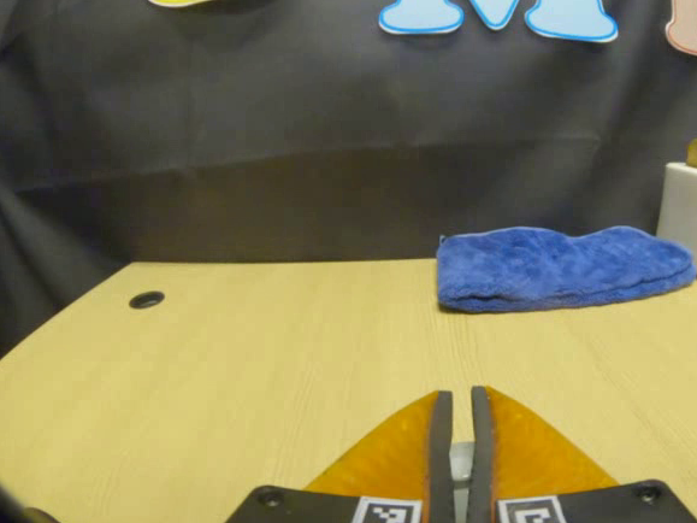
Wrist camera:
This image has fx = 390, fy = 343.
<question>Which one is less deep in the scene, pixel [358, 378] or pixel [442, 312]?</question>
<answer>pixel [358, 378]</answer>
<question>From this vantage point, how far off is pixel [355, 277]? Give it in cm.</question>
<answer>54.7</answer>
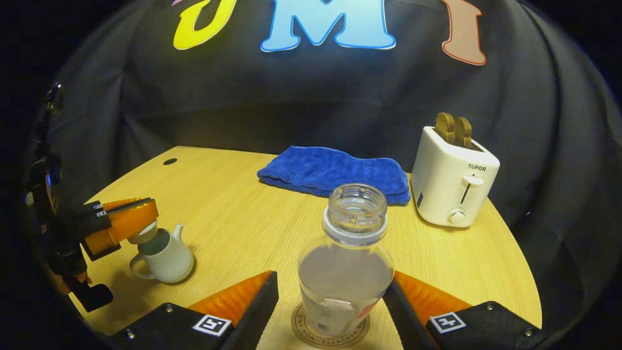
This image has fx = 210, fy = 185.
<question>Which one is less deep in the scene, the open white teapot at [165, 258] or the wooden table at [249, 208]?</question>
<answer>open white teapot</answer>
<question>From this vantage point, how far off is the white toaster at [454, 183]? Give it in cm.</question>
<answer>24.9</answer>
